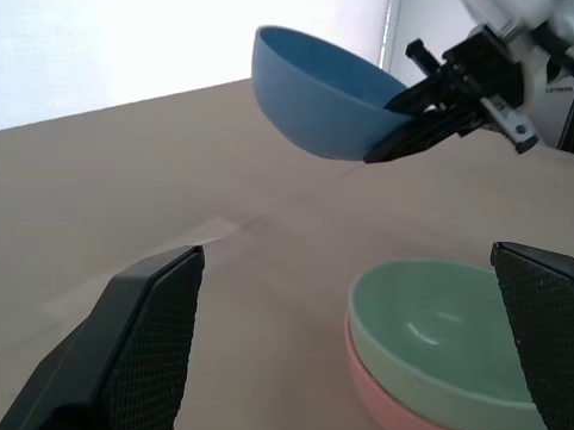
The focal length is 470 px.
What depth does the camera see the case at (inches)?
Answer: No case in view.
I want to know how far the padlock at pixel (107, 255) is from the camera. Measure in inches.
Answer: Not in the image.
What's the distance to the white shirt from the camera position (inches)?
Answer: Not in this picture.
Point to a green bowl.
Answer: (450, 330)
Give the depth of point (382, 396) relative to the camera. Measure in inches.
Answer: 8.8 in.
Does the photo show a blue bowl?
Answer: Yep.
